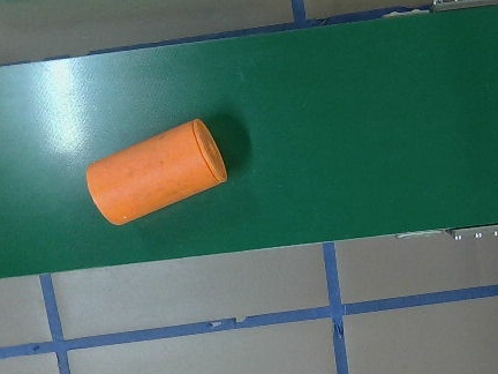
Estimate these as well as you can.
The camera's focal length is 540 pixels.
Question: I'm wondering whether the orange cylinder at column 176, row 164 is less wide than 10 centimetres. True or false?
Answer: True.

Question: What is the distance between the camera and the orange cylinder at column 176, row 164?
Answer: 35.5 centimetres.

Question: The orange cylinder at column 176, row 164 — real length?
Answer: 8.9 centimetres.

